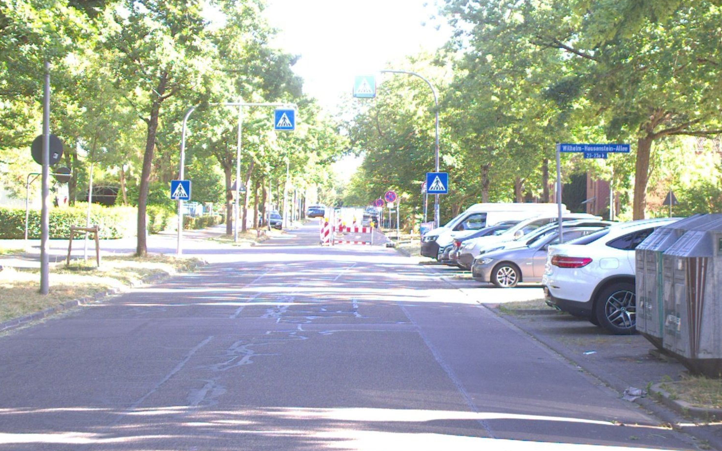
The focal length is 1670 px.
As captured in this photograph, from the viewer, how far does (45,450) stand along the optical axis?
1113cm

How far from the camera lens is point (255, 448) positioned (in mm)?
11040

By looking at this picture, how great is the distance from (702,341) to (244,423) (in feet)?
17.6

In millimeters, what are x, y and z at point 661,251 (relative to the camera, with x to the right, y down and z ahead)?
(3430, 294, 19081)

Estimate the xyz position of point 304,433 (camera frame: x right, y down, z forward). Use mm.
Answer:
(-400, 1463, 11813)

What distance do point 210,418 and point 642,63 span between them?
2962 centimetres

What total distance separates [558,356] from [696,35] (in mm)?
22451

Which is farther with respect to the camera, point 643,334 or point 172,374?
point 643,334

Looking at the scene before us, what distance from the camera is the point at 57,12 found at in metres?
27.7

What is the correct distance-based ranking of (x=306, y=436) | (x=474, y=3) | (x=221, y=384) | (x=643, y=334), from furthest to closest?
(x=474, y=3)
(x=643, y=334)
(x=221, y=384)
(x=306, y=436)

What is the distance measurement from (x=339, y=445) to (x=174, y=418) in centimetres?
196

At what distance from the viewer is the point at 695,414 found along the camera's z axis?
544 inches

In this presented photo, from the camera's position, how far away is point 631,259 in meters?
23.2

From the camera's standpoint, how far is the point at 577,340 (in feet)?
71.7

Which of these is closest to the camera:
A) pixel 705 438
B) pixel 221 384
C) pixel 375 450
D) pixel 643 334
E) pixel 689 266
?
pixel 375 450

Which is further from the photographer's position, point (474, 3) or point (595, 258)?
point (474, 3)

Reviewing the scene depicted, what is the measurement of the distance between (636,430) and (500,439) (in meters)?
1.54

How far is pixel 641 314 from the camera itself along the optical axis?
23.1 meters

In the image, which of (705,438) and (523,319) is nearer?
(705,438)

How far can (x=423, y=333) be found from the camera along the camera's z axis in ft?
72.8

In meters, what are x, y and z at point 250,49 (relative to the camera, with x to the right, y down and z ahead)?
(-3.48, -5.51, 52.66)

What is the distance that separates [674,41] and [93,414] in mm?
28303

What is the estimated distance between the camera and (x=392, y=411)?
13.4 m
